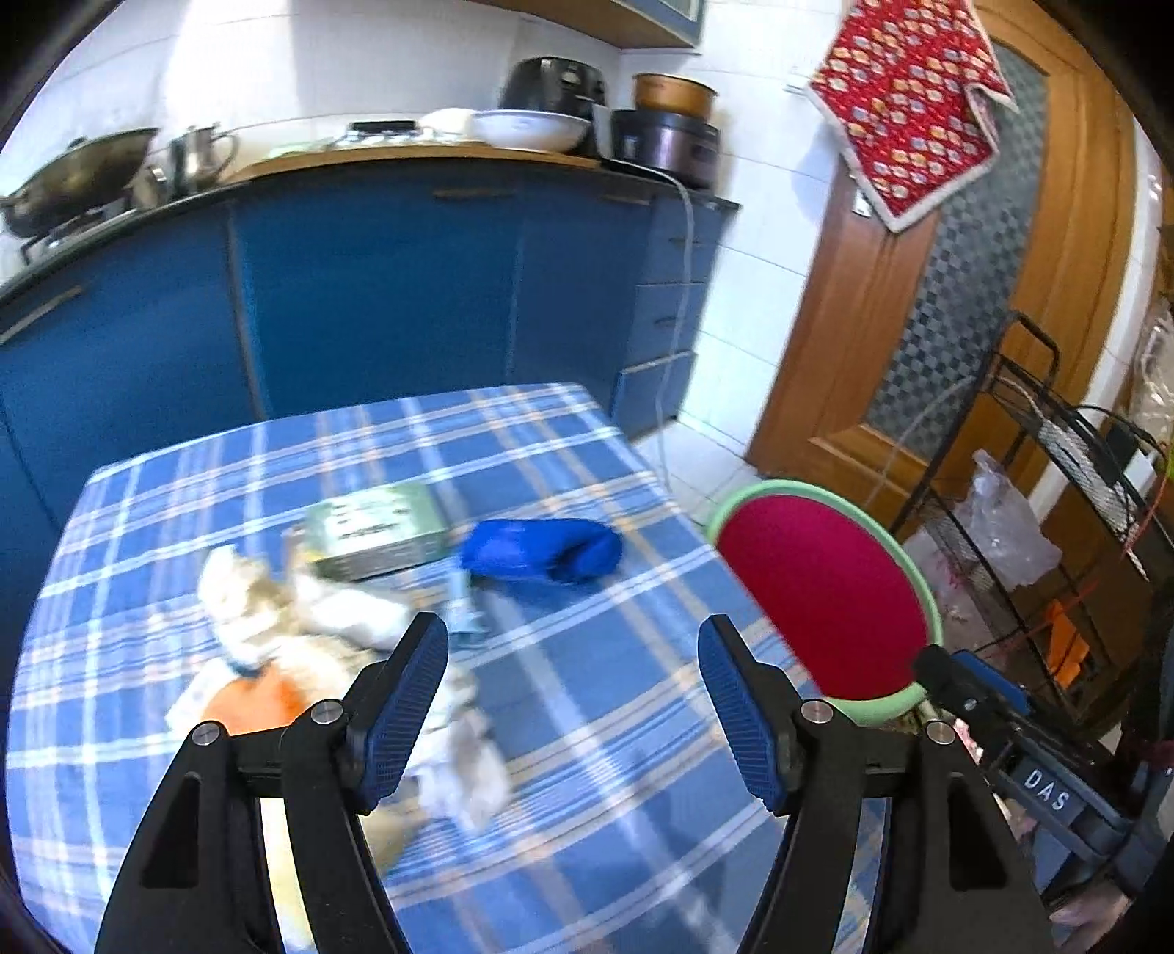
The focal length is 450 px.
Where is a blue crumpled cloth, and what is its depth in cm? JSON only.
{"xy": [544, 551], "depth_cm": 23.1}
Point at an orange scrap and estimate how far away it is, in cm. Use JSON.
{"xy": [250, 698], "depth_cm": 14.1}
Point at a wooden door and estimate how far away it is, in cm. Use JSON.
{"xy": [918, 294], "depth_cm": 81.2}
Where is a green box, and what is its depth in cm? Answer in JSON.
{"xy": [375, 529], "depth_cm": 24.9}
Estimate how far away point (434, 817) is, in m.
0.160
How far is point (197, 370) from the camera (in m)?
0.408
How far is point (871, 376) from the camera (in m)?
1.000
